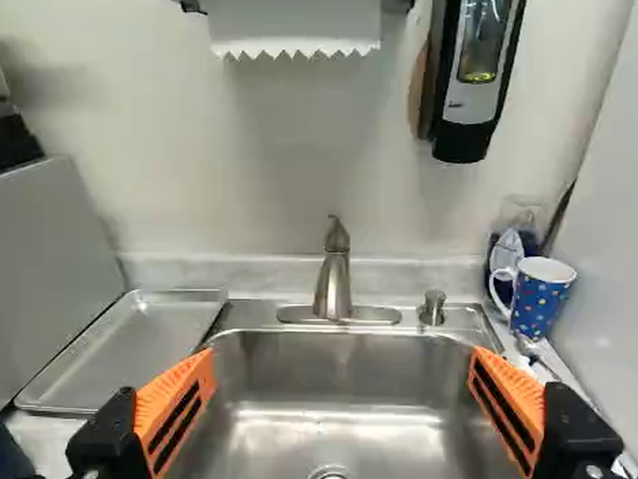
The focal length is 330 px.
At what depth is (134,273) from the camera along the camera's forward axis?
2.386 ft

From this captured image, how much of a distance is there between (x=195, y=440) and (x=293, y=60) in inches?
25.37

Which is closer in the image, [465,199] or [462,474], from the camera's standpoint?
[462,474]

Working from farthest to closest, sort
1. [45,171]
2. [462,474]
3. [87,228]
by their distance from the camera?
[87,228] > [45,171] > [462,474]

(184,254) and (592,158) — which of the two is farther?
(184,254)

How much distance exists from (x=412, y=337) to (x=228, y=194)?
0.45 meters

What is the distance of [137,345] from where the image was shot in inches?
23.11

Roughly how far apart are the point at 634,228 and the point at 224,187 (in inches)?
26.08

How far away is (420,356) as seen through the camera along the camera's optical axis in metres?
0.57

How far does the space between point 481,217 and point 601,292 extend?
0.24 meters

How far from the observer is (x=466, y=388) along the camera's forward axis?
52.6cm

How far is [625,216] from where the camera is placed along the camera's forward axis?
41.7cm

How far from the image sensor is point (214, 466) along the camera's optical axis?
0.54 m

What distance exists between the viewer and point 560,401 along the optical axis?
0.11m

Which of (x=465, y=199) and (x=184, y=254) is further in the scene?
(x=184, y=254)

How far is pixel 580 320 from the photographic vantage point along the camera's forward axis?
1.564ft

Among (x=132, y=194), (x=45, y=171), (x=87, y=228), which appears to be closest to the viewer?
(x=45, y=171)

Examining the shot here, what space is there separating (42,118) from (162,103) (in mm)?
236

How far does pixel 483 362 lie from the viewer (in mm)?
150

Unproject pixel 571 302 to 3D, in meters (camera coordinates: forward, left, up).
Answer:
(0.501, -0.426, -0.104)

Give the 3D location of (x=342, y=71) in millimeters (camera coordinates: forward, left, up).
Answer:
(556, -40, 269)

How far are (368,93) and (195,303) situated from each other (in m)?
0.53

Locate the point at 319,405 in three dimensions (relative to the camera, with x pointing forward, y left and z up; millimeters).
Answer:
(624, -1, -343)
